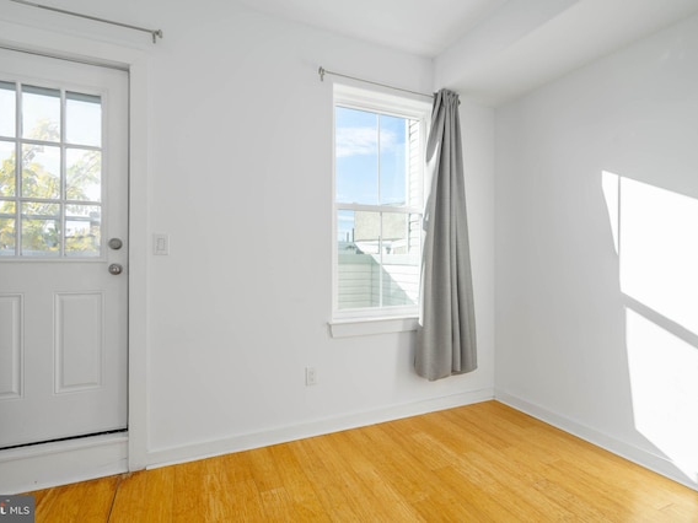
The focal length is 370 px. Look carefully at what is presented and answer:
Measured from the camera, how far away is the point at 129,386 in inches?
74.8

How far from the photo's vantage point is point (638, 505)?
1.71 meters

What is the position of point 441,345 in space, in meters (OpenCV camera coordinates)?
(0.64, 0.59, 2.61)

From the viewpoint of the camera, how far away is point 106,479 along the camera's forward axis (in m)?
1.83

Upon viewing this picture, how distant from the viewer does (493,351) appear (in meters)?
3.06

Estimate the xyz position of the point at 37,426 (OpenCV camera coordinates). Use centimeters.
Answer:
(-154, 81, 182)

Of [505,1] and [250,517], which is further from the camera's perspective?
[505,1]

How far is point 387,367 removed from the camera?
2599mm

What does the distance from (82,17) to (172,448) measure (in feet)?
7.30

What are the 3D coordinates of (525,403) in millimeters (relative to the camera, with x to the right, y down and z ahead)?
(1293, 1043, 2769)

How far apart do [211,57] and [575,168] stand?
2320 mm

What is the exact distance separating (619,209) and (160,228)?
8.51ft

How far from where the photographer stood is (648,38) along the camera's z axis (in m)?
2.05

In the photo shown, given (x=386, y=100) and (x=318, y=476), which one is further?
(x=386, y=100)

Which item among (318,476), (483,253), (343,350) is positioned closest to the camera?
(318,476)

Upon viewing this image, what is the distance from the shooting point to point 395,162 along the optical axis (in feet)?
9.10

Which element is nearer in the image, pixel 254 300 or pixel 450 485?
pixel 450 485

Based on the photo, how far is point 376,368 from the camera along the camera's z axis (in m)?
2.56

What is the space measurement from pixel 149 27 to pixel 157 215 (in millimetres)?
976

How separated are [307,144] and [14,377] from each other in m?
1.95

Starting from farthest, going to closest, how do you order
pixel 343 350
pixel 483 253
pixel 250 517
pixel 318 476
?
1. pixel 483 253
2. pixel 343 350
3. pixel 318 476
4. pixel 250 517

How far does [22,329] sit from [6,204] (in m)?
0.61

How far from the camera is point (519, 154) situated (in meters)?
2.82
